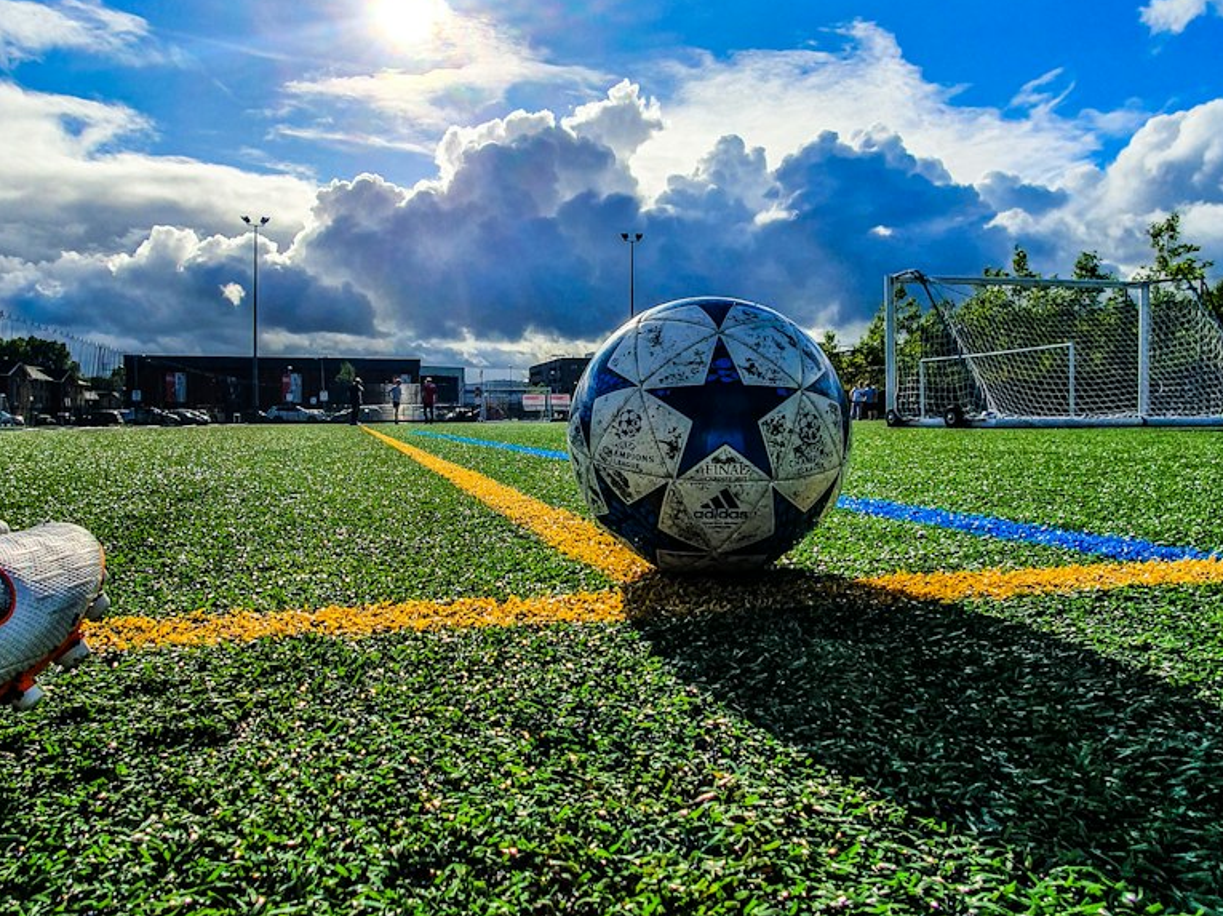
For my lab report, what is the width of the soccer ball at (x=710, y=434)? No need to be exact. Roughly 22 cm.
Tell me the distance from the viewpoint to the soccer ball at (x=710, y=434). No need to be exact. Roughly 90 cm.
